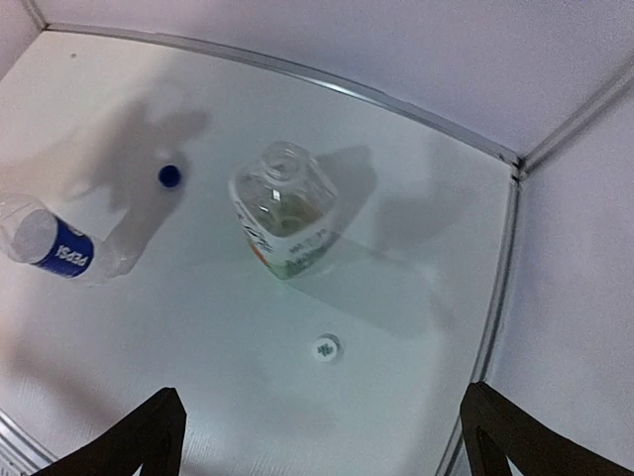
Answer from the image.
Prompt: Quick one: fingertip distance to the bottle at pixel [282, 195]?
Response: 0.173 m

Prompt: How far to the side of the end effector does the blue cap at pixel [170, 176] lie?
Response: Left by 0.208 m

Prompt: how far is the blue label at pixel [69, 258] off the gripper centerline, left or right?
Response: Left by 0.257 m

Prompt: if the hand moves 0.5 m straight ahead, does it still fall short of the blue cap at pixel [170, 176]
Return a boolean.
Response: False

